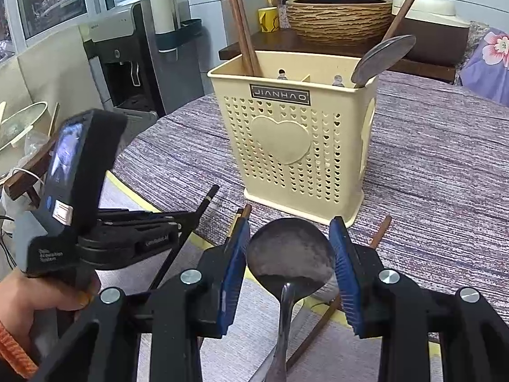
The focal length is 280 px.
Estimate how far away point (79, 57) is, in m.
0.824
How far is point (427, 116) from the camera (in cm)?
43.7
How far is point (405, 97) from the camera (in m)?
0.496
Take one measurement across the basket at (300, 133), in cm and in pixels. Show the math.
True size ≈ 16.8 cm
Opposite edges: (281, 210), (294, 53)
Size in the image = √((294 − 281)² + (210 − 53)²) = 158 px
